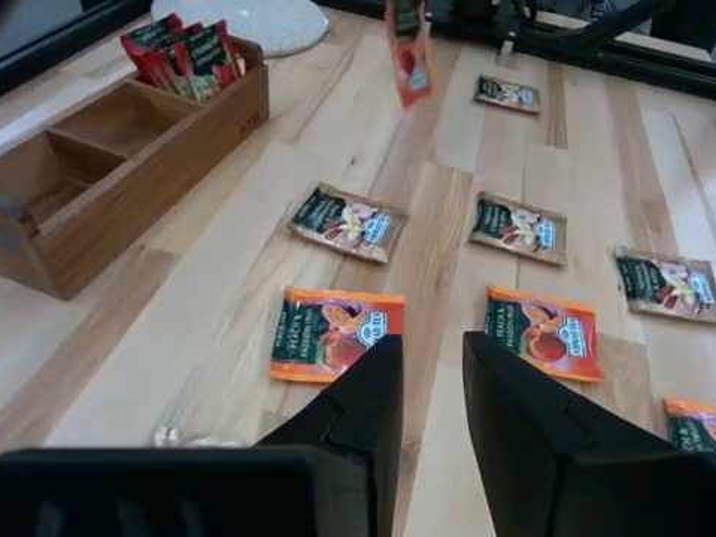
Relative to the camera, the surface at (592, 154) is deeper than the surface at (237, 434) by 0.22 meters.
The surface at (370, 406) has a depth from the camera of 0.07 meters.
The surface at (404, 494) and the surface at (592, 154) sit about 0.38 meters from each other.
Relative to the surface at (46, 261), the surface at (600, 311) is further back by 0.05 meters.
